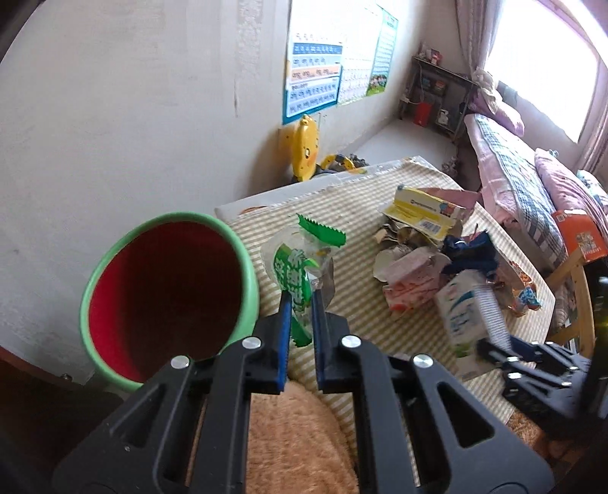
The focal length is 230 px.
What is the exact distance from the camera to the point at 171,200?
1.588 feet

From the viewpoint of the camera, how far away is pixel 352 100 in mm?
1031

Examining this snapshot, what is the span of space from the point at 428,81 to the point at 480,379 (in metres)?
2.647

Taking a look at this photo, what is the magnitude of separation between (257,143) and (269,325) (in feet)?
2.156

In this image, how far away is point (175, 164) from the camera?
1.455 ft

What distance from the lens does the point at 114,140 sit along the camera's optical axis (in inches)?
11.20

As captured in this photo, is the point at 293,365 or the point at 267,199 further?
the point at 267,199

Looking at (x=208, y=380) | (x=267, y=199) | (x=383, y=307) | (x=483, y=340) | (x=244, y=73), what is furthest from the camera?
(x=244, y=73)

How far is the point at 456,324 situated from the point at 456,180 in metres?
1.488

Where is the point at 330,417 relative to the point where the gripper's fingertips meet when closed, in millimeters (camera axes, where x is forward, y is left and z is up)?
(40, -26, -132)

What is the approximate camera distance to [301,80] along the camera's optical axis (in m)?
0.639

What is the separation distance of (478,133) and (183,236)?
1639 mm

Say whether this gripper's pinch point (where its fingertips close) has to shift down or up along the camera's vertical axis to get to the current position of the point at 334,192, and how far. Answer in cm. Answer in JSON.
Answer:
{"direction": "up", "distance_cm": 11.7}

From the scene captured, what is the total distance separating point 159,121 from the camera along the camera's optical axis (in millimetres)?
348

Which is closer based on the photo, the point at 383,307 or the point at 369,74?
the point at 383,307

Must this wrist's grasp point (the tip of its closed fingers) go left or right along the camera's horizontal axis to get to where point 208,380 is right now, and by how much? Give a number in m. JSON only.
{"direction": "left", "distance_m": 0.030}

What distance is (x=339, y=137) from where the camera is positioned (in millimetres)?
1137

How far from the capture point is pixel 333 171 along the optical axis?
3.115ft

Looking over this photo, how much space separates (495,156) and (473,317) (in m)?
0.956

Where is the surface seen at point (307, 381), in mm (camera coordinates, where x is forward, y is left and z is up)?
(203, -5, -143)

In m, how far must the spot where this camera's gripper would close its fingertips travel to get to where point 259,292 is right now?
0.148

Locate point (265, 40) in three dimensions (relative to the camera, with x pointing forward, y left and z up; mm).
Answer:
(426, 93, 499)

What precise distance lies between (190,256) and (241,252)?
0.423 feet

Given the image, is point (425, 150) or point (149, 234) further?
point (425, 150)

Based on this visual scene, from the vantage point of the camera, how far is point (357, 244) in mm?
333

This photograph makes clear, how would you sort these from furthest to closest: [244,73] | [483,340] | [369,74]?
[369,74]
[244,73]
[483,340]

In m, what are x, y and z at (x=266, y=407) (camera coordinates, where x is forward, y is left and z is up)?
(0.154, 0.029, -0.139)
